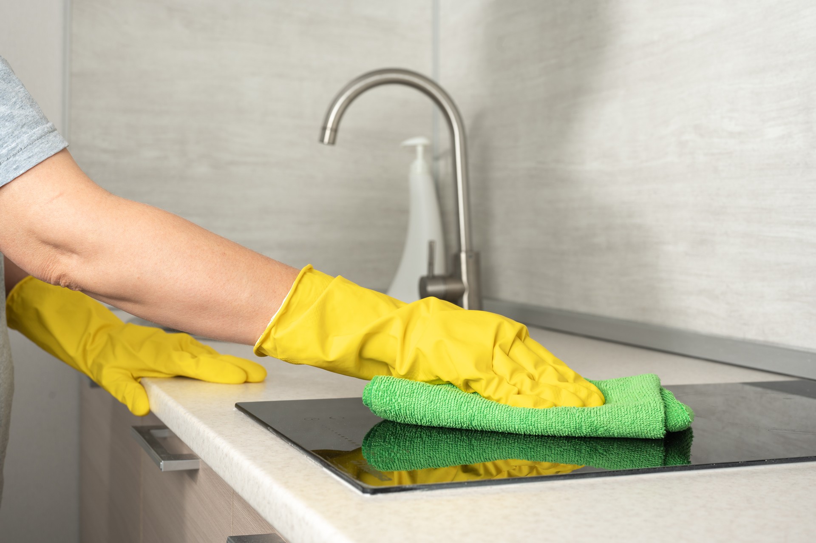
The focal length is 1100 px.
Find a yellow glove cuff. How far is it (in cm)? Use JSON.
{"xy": [293, 307], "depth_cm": 84.6}
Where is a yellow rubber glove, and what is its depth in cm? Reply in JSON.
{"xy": [418, 345], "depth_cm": 83.2}
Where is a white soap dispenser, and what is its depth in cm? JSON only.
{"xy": [420, 229], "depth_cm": 160.7}
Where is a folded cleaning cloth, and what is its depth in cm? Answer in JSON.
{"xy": [489, 415], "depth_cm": 78.4}
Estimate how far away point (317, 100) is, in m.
1.670
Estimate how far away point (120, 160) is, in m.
1.526
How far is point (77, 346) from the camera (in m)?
1.039
